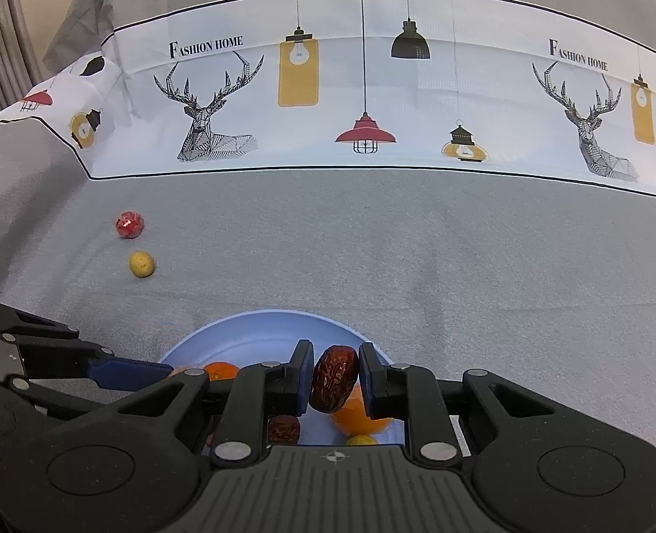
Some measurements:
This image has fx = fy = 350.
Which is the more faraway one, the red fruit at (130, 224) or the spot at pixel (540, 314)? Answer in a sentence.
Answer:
Between the red fruit at (130, 224) and the spot at pixel (540, 314), the more distant from the lens is the red fruit at (130, 224).
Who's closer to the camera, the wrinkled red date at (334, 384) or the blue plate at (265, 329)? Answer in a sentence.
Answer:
Between the blue plate at (265, 329) and the wrinkled red date at (334, 384), the nearer to the camera turns out to be the wrinkled red date.
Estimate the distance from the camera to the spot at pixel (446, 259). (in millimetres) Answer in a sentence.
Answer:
The camera is separated from the spot at pixel (446, 259) by 315 millimeters.
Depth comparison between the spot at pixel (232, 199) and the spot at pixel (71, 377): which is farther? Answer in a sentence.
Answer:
In this photo, of the spot at pixel (232, 199) and the spot at pixel (71, 377), the more distant one is the spot at pixel (232, 199).
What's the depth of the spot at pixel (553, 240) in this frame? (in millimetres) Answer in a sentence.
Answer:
The spot at pixel (553, 240) has a depth from the camera of 321 millimeters.
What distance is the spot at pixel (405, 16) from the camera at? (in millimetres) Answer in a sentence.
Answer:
The depth of the spot at pixel (405, 16) is 409 millimeters.
